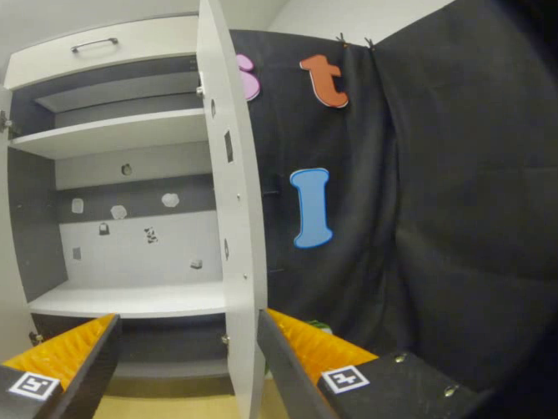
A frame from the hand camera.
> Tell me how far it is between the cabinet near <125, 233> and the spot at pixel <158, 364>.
442 mm
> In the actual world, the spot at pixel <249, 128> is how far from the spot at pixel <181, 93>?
594 mm
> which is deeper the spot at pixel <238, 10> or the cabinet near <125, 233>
The spot at pixel <238, 10>
